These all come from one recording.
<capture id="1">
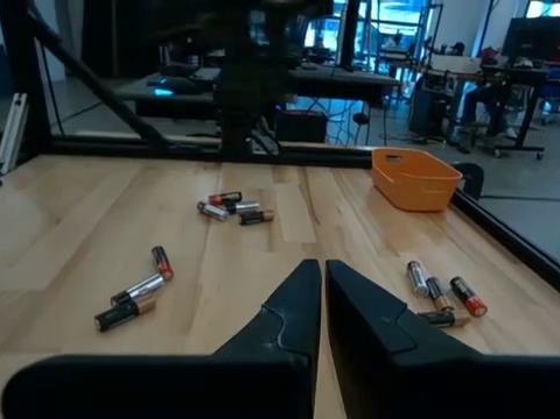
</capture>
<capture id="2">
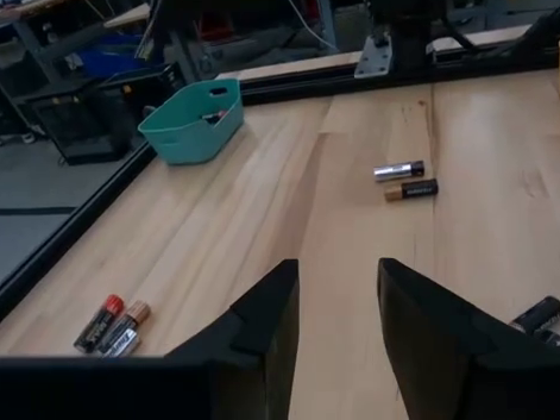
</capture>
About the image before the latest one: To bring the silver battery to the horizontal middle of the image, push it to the left.
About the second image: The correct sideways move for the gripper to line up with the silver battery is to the left.
